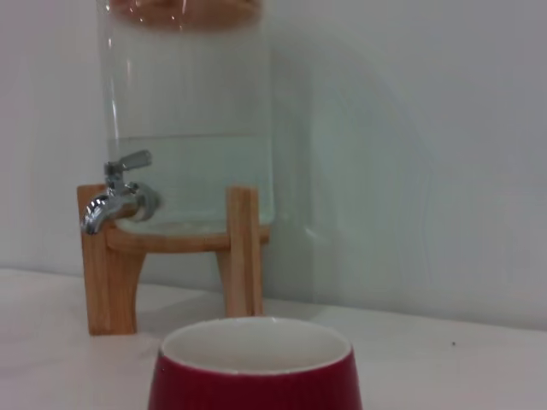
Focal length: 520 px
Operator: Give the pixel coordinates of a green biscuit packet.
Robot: not visible
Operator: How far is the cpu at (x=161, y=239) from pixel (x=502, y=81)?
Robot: no cpu visible
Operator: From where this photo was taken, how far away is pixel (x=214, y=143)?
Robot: approximately 0.428 meters
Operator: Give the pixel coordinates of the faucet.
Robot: (x=115, y=201)
